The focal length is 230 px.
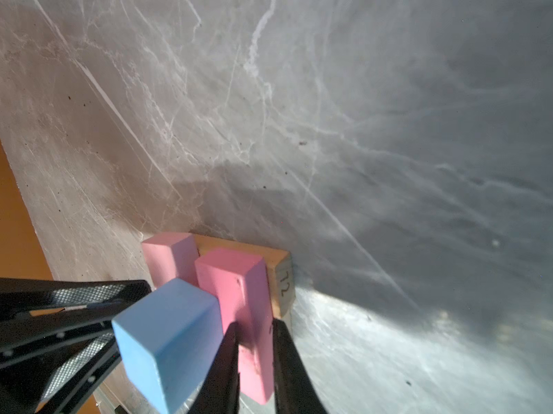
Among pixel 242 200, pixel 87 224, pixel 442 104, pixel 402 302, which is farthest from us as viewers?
pixel 87 224

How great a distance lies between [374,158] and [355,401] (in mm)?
106

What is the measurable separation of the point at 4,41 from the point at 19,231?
34.7cm

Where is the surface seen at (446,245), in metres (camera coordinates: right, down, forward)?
(0.052, 0.011, 0.077)

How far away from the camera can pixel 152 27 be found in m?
0.113

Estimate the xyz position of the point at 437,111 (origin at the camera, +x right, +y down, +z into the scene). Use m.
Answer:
(0.044, -0.025, 0.068)

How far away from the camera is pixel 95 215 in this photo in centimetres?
22.3

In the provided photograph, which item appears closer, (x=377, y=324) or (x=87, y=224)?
(x=377, y=324)

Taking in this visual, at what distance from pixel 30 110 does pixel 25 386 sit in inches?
11.13

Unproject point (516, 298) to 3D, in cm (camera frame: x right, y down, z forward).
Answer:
(6.7, 2.4, 7.2)

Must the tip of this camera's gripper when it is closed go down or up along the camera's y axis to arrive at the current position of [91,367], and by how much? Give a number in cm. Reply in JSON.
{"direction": "down", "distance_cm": 2.1}

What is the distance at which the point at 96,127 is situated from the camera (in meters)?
0.173

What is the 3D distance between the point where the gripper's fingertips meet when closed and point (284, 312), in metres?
0.017

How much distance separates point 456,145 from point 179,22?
0.120m

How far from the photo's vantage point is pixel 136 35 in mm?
120

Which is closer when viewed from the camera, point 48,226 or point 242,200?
point 242,200

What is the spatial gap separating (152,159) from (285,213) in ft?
0.326

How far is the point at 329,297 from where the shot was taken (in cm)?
10.5

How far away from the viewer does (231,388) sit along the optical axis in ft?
0.214

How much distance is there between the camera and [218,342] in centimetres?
9.8

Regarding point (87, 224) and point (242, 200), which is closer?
point (242, 200)

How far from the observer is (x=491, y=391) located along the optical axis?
0.083 metres

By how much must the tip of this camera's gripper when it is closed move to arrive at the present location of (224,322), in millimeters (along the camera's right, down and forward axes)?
(-13, -2, 3)

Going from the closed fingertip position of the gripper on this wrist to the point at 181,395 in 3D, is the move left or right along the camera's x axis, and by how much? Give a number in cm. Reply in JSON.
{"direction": "left", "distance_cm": 2.6}

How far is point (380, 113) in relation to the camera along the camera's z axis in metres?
0.075

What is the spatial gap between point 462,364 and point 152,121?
17.5cm

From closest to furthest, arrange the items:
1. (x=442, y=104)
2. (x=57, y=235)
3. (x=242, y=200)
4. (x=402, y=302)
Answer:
(x=442, y=104)
(x=402, y=302)
(x=242, y=200)
(x=57, y=235)
